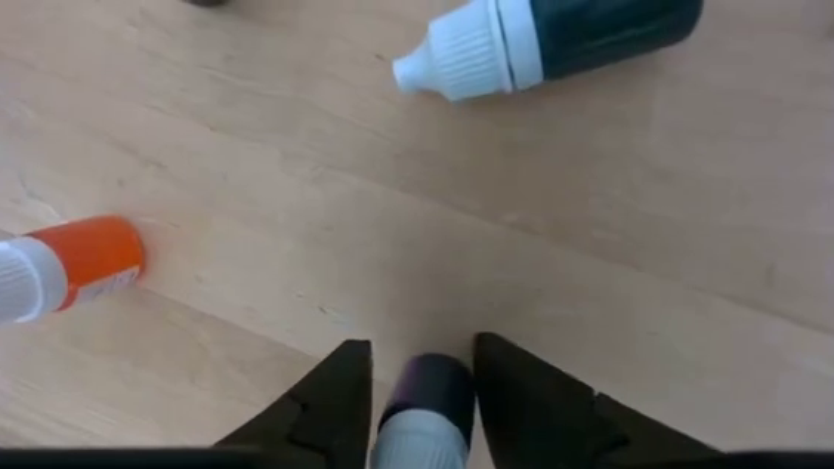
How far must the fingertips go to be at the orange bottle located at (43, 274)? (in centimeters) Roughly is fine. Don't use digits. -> eight centimetres
